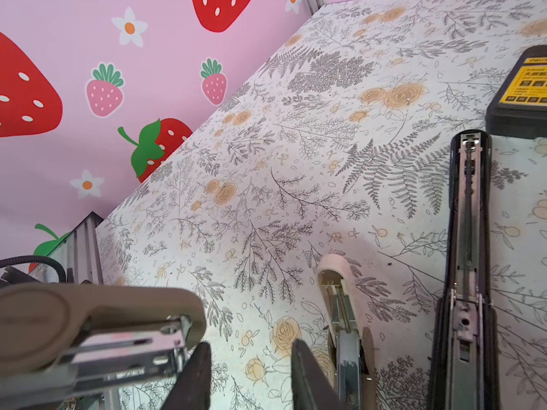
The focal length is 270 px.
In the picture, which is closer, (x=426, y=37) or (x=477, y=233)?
(x=477, y=233)

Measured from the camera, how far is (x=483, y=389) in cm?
16.1

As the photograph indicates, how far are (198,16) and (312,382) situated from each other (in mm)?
675

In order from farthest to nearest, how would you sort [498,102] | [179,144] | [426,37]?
[179,144], [426,37], [498,102]

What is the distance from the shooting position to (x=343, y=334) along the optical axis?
0.675ft

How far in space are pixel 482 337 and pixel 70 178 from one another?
677 millimetres

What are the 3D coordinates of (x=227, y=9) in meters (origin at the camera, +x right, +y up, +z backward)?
(-0.105, 0.410, -0.600)

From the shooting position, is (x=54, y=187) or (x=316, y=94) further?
(x=54, y=187)

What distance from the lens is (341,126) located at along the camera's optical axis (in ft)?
1.242

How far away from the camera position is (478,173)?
226mm

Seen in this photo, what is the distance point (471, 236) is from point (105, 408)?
0.380m

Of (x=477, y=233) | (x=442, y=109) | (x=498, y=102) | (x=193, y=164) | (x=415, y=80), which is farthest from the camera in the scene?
(x=193, y=164)

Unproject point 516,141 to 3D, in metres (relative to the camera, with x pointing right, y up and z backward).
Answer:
(0.211, 0.052, -0.259)

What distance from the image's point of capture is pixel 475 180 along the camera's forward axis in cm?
22.5

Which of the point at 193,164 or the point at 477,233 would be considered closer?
the point at 477,233

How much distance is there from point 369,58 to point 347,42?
0.083 m

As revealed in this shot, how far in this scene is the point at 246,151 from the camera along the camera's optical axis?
1.475 ft

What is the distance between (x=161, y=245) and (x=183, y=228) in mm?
42

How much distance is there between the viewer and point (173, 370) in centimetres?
8.4

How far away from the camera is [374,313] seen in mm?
228

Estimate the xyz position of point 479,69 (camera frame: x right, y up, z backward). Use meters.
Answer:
(0.227, 0.142, -0.325)

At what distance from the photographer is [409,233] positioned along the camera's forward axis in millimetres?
254
